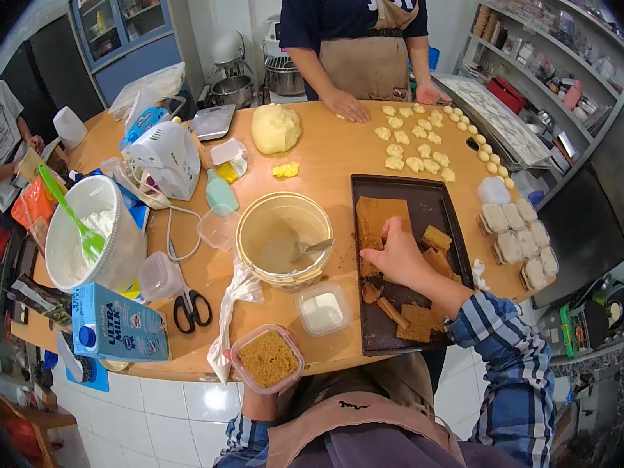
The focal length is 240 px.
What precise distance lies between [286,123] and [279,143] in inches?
2.48

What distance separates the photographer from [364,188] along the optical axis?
0.50 metres

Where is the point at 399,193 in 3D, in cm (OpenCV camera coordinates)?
(19.2, -8.9, 49.7)

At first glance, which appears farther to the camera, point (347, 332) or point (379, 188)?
point (379, 188)

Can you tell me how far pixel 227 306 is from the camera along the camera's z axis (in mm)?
382

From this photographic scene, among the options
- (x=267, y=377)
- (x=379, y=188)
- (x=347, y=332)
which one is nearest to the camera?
(x=267, y=377)

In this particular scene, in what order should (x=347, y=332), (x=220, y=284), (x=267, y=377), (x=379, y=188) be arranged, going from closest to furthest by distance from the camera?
(x=267, y=377) → (x=347, y=332) → (x=220, y=284) → (x=379, y=188)

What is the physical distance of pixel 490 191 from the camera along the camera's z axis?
0.48 m

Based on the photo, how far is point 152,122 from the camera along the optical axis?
565mm

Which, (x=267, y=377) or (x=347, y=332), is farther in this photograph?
(x=347, y=332)

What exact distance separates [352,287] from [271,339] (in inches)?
7.06

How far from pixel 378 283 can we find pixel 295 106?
0.56 meters

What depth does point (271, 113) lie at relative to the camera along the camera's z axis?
1.901 feet

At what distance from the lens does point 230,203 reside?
487 mm

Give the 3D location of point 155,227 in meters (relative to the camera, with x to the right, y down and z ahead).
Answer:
(-0.357, -0.014, 0.464)

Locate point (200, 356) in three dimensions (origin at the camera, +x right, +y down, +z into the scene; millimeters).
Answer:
(-195, 211, 343)

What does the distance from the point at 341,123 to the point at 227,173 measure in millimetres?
343

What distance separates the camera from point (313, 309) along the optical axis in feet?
1.26

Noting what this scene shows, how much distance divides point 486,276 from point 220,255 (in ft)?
1.83

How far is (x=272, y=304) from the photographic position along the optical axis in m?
0.39

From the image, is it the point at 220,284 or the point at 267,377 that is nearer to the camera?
the point at 267,377

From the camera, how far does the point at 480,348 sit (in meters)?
0.24

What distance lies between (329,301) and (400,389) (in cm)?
30.2
